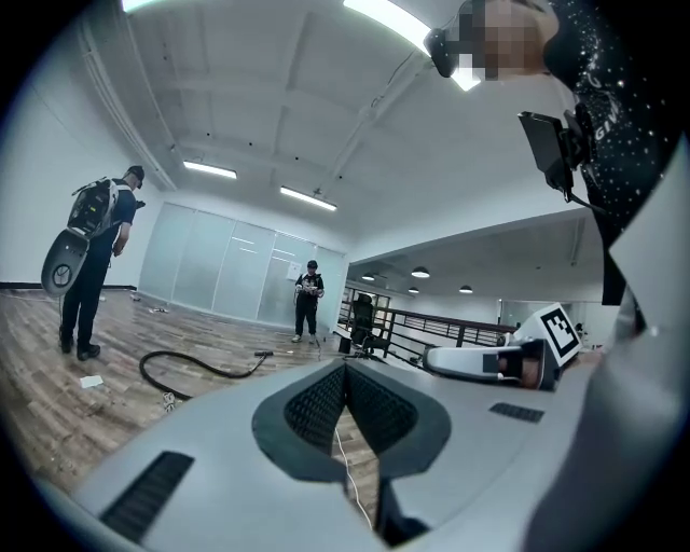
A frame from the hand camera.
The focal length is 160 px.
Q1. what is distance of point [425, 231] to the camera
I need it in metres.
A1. The camera is 2.590 m from point [425, 231].

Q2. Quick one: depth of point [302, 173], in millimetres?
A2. About 3456 mm.

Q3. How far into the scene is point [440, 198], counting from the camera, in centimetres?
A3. Approximately 238.1 cm.

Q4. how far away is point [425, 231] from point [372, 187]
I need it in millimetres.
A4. About 1921 mm, straight-line.

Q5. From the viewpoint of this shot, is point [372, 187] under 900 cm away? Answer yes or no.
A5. yes

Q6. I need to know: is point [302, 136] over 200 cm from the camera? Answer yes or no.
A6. yes

